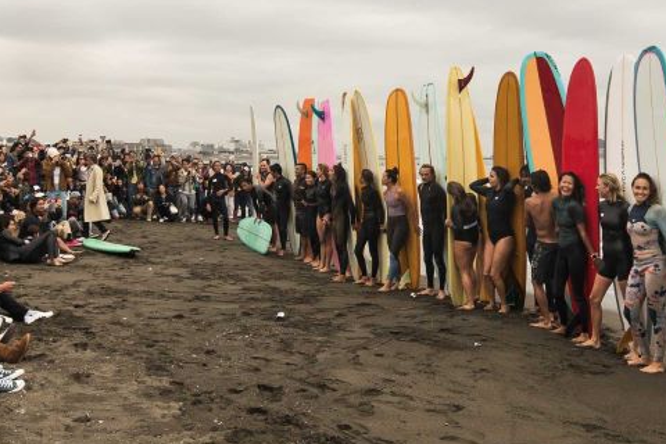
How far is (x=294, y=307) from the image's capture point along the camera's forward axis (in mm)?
9383

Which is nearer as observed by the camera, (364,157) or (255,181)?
(364,157)

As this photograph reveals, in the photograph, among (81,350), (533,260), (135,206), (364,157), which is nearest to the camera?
(81,350)

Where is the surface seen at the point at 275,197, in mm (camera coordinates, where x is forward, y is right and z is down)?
(15653, -1051, -495)

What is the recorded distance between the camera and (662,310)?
665 centimetres

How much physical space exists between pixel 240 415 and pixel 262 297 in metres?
4.87

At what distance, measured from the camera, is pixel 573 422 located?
17.6ft

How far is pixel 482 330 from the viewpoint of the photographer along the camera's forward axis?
8.16 meters

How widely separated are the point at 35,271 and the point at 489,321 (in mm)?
6123

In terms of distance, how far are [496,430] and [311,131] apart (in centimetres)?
1017

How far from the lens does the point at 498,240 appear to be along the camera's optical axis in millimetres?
8998

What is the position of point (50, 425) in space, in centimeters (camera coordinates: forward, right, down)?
(476, -151, 107)

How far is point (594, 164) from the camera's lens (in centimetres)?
780

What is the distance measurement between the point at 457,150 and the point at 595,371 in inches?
158

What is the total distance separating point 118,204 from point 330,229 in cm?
858

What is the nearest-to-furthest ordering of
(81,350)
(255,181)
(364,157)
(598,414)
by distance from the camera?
(598,414), (81,350), (364,157), (255,181)

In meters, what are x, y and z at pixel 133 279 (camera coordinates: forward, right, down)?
(10.71, -2.47, 0.67)

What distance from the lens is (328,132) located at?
45.9 feet

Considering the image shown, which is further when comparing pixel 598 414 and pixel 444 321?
pixel 444 321

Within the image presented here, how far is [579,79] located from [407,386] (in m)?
3.71

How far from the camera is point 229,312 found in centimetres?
869

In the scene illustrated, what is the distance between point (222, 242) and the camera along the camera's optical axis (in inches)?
664

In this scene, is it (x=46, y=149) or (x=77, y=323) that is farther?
(x=46, y=149)
